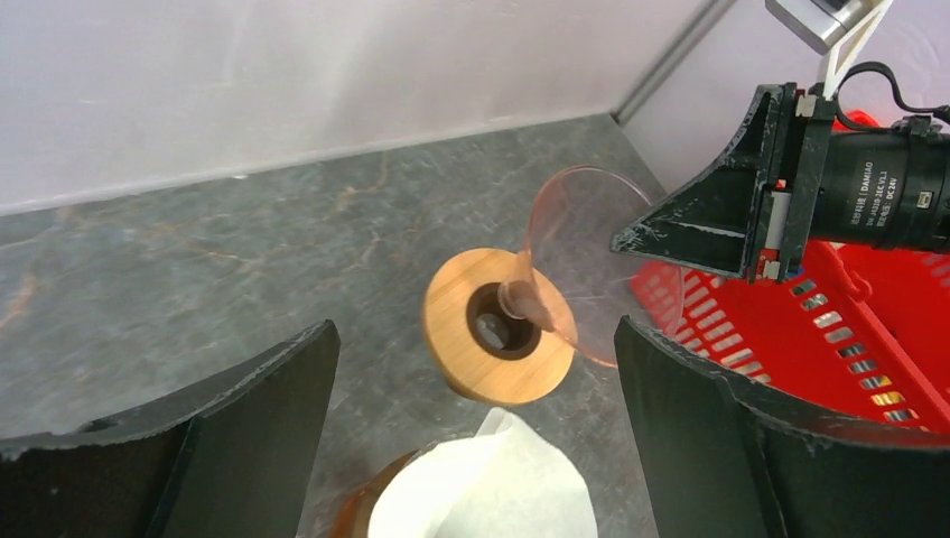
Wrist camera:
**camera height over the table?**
437 millimetres

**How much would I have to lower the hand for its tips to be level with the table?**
309 millimetres

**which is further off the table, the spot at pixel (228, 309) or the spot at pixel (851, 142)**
the spot at pixel (851, 142)

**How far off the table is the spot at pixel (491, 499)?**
218 millimetres

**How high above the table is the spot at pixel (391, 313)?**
0 millimetres

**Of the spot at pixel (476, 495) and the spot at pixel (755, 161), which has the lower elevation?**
the spot at pixel (476, 495)

